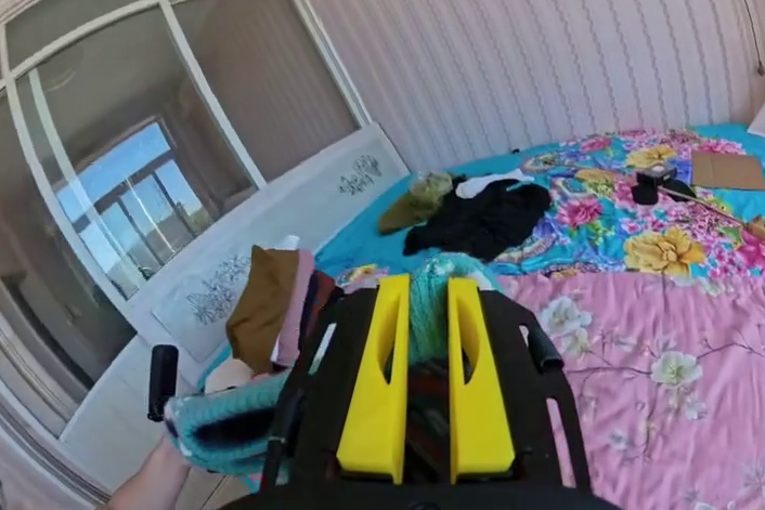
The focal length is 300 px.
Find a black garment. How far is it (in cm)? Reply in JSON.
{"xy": [497, 219], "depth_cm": 111.4}
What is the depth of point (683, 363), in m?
0.45
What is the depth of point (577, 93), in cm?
135.5
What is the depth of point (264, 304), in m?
0.78
